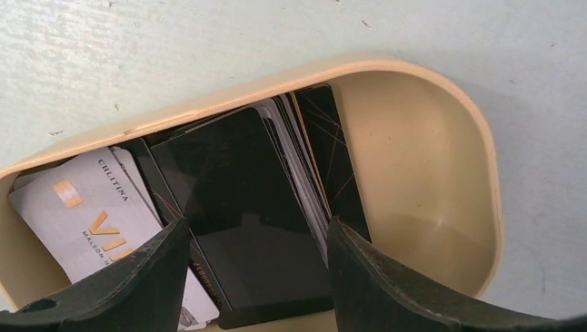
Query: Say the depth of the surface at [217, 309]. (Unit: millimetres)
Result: Around 164mm.
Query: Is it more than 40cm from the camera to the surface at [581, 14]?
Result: No.
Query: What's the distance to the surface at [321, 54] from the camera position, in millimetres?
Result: Around 153mm.
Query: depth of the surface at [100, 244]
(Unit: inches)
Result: Around 6.1in.
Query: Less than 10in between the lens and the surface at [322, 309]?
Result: Yes.
